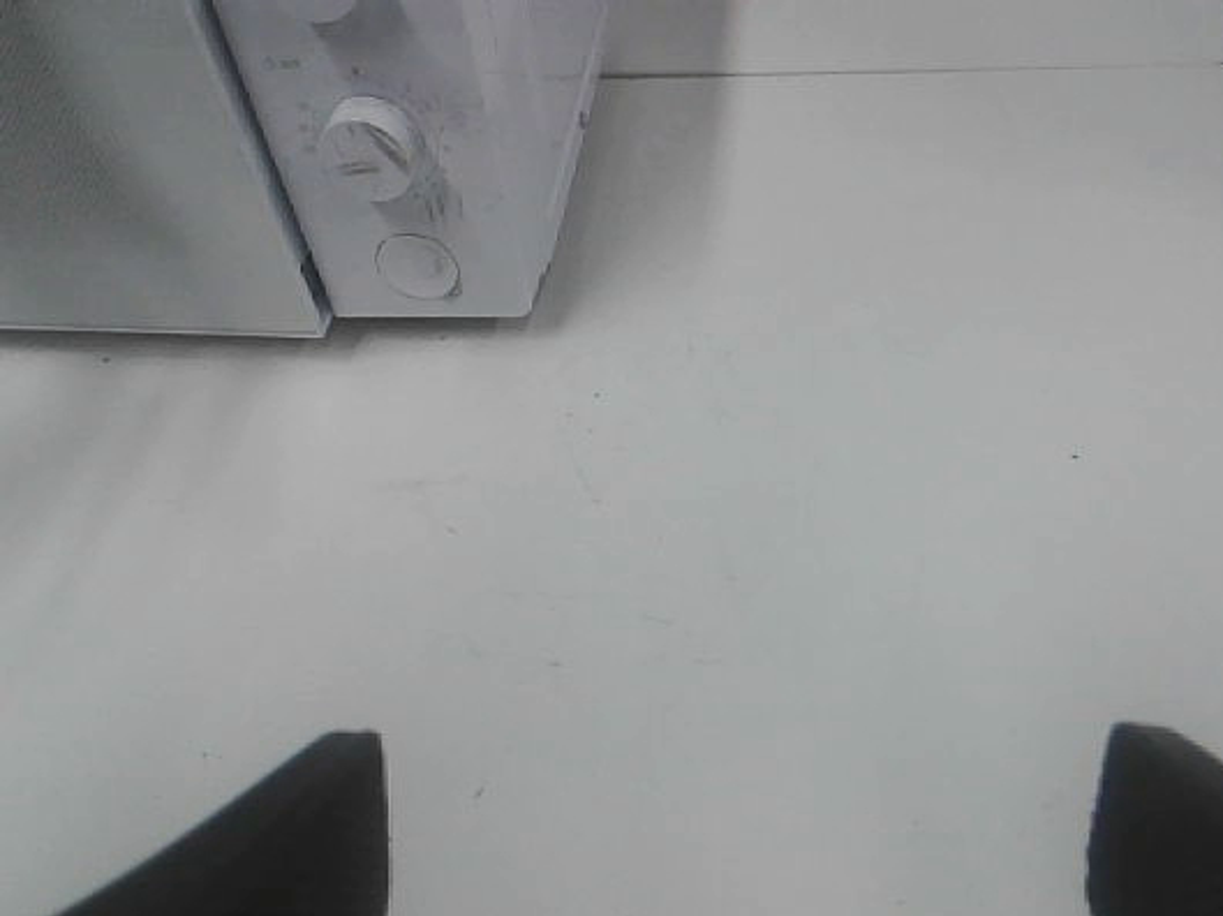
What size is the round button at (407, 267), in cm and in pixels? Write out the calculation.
Physical size: about 3.5 cm
Endpoints: (377, 267), (456, 267)
Size in the image = 456 - 377 = 79 px
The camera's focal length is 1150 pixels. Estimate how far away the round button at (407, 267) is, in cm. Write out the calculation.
Depth = focal length * physical size / size in the image = 1150 * 3.5 / 79 = 50.9 cm
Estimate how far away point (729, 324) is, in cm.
54.6
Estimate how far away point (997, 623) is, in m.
0.43
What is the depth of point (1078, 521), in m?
0.46
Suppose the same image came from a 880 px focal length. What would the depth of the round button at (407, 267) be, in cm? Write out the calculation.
Depth = focal length * physical size / size in the image = 880 * 3.5 / 79 = 39.0 cm
